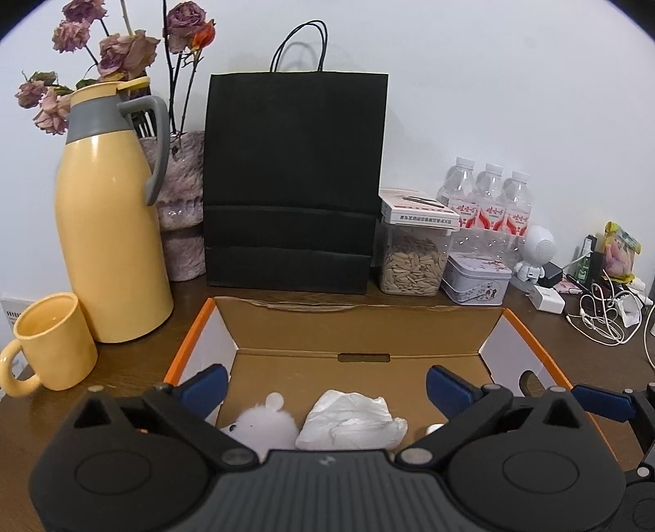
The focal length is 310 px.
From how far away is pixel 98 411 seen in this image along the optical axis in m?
0.071

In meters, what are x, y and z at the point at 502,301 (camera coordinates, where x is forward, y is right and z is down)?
(0.470, 0.304, 0.010)

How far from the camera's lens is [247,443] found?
180 mm

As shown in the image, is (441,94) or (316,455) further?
(441,94)

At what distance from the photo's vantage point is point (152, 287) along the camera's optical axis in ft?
1.099

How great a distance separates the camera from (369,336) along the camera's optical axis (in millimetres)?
323

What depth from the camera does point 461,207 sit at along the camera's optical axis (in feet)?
1.548

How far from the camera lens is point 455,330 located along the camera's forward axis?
1.061 feet

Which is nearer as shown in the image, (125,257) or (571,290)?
(125,257)

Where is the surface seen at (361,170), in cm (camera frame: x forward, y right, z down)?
(38.5, 4.5, -16.8)

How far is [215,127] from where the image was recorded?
0.359 m

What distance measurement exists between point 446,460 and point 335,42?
56.4cm

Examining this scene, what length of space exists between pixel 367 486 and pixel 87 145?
0.375m

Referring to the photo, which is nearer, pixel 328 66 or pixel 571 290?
pixel 328 66

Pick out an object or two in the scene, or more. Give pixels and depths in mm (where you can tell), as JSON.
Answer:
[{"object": "black paper bag", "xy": [292, 184], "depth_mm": 401}, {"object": "yellow mug", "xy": [53, 343]}, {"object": "seed jar", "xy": [413, 258], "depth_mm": 443}, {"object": "crumpled white tissue", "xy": [352, 421], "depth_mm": 203}, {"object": "tin", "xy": [477, 278], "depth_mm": 442}, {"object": "yellow thermos jug", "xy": [110, 229], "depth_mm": 264}]

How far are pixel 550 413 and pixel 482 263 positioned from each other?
440mm

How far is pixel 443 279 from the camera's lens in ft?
1.613

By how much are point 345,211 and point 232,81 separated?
0.254 meters
